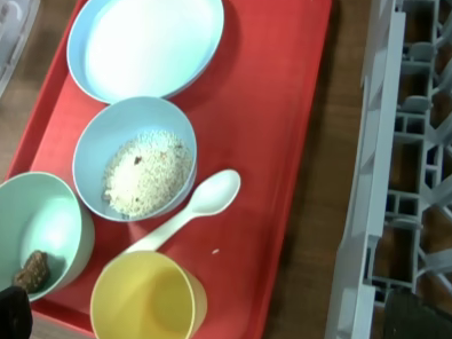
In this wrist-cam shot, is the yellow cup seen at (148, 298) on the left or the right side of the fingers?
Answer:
left
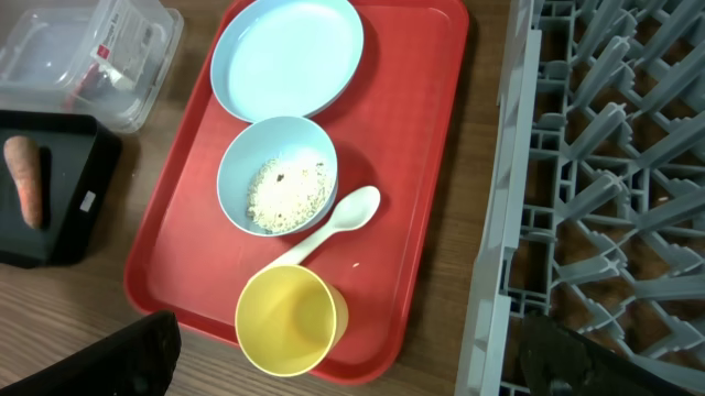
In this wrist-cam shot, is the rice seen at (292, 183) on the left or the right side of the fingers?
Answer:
left
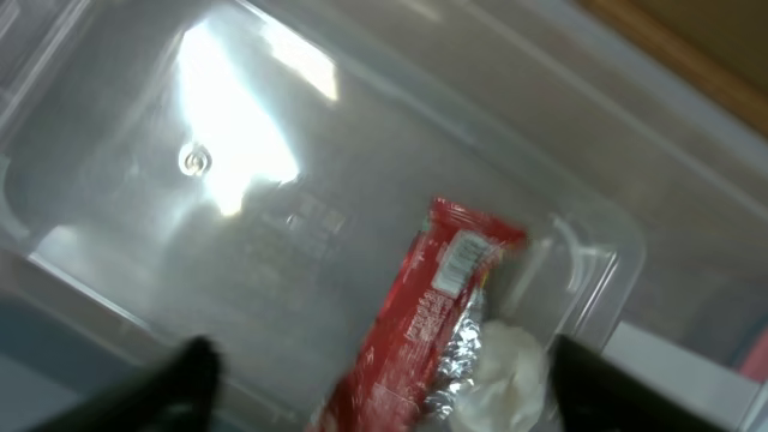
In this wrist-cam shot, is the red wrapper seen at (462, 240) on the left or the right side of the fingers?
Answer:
right
